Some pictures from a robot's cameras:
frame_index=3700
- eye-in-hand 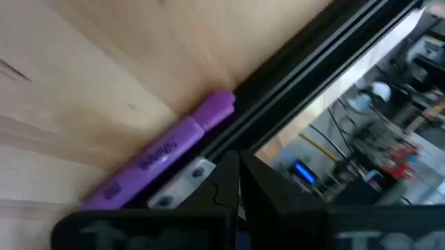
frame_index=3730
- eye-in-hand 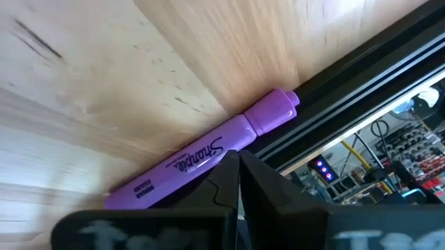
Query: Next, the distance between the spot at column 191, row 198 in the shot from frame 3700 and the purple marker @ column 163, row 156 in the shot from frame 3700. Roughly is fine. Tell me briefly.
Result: About 0.08m.
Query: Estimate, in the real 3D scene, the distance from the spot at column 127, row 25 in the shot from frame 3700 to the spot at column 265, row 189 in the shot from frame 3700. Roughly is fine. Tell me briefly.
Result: That's roughly 0.08m.
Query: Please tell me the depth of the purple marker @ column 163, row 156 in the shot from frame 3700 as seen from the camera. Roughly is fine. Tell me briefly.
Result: It's 0.14m away.
